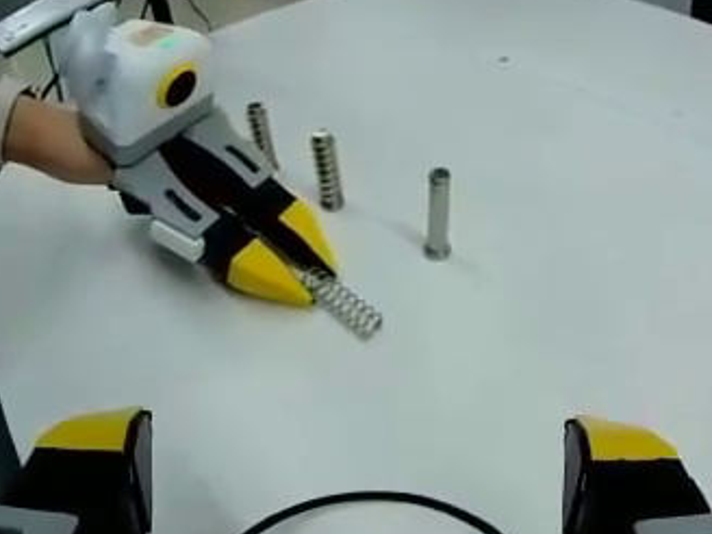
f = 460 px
### So how far away from us is the spot at pixel [129, 441] in this picture (centimetres)? Tell me briefly.
7.2 centimeters.

### How far back from the lens is the spot at pixel [706, 61] (centimetres)? Tell me briefly.
Close to 49.8 centimeters.

### Find out if the spot at pixel [144, 57] is farther than 30 centimeters from the camera
(yes/no)
No.

### what depth is the spot at pixel [350, 3] at
Give it in centimetres. Answer in a sentence.
Its depth is about 73.1 centimeters.

### In three-dimensional space, how far apart are the spot at pixel [278, 402] and the spot at pixel [539, 272] (centimetres)? Answer in a sentence.
I'd say 16.4 centimeters.

### the spot at pixel [539, 272] vs the spot at pixel [85, 85], which is further away
Answer in a sentence.
I'd go with the spot at pixel [539, 272].

